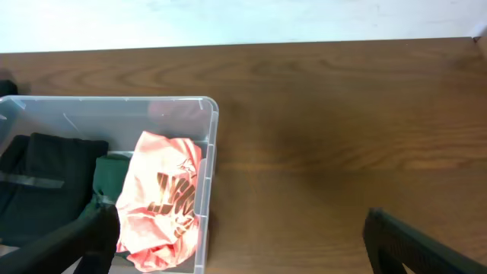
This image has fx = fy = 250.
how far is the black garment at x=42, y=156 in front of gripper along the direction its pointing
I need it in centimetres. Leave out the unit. 27.4
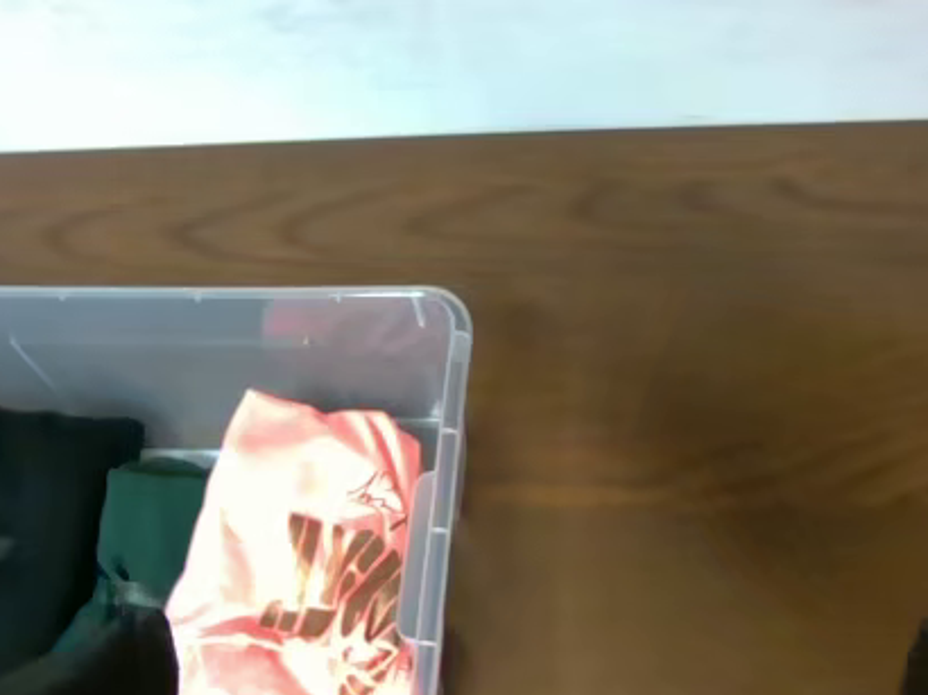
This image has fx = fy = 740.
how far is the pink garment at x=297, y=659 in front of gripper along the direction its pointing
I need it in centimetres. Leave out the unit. 21.4
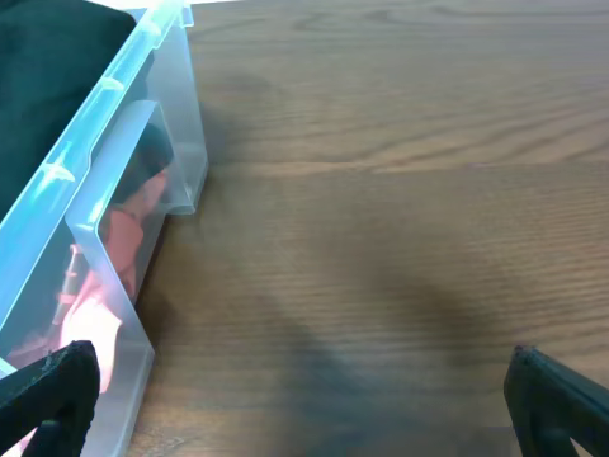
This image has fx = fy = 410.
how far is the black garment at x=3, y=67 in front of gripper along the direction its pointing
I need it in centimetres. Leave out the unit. 11.7
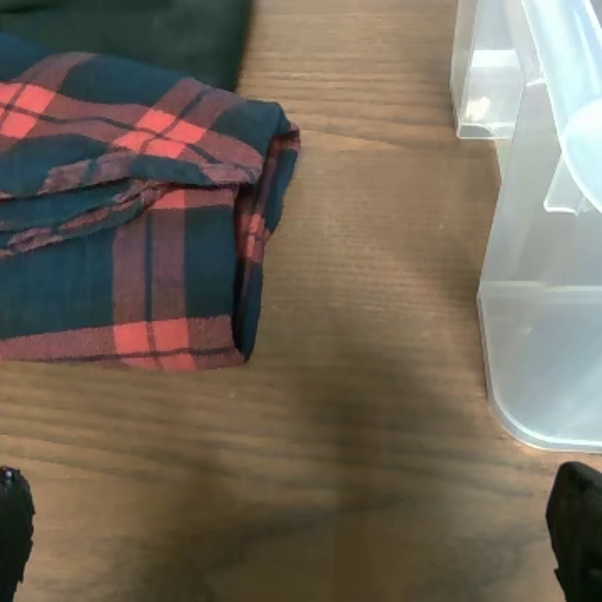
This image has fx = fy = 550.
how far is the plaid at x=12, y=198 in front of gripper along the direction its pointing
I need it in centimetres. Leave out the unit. 14.2
